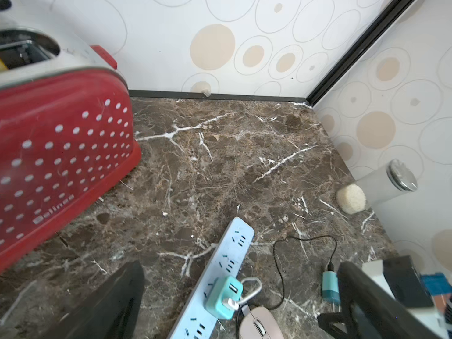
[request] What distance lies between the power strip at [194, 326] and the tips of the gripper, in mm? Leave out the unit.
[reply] 232
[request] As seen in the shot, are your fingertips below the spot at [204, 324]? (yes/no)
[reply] no
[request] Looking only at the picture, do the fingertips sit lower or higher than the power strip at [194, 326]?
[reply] higher
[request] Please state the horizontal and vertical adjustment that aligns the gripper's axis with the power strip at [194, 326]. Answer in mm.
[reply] left 55, down 210
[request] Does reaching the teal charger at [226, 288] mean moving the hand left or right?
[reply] left
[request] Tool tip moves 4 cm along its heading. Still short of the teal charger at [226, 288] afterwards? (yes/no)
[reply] yes
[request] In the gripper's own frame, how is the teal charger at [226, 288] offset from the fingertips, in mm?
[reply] left 13, down 163, forward 97
